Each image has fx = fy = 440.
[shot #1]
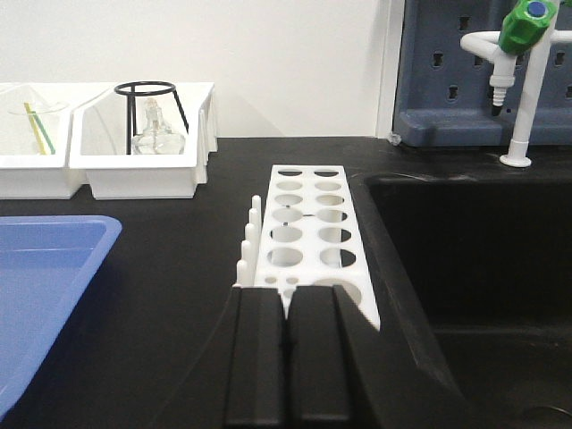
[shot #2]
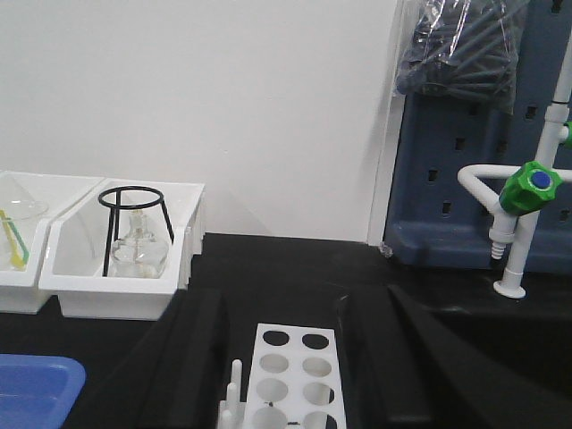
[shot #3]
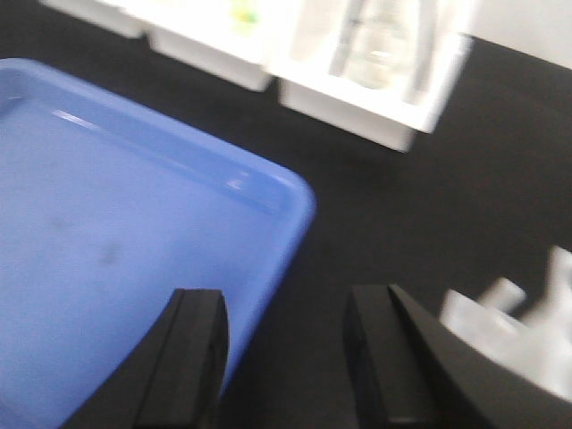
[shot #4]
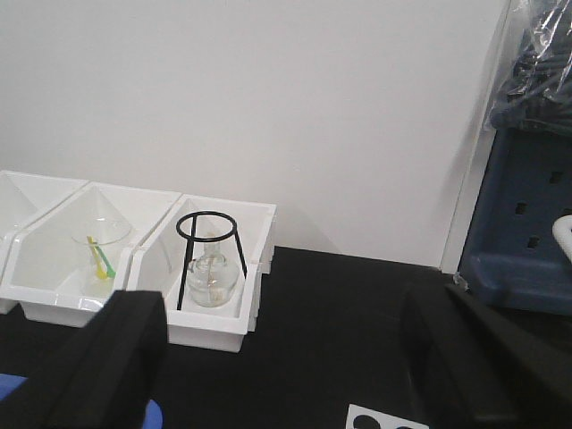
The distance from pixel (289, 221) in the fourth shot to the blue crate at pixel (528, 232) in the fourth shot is 37.7 centimeters.
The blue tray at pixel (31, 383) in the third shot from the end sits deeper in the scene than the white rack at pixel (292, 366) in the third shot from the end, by 6.9 centimeters.
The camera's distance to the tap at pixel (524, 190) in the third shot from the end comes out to 41.3 centimeters.
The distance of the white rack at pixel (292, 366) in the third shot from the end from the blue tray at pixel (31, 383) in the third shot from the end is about 25.4 centimeters.
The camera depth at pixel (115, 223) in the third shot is 36.2 centimeters.
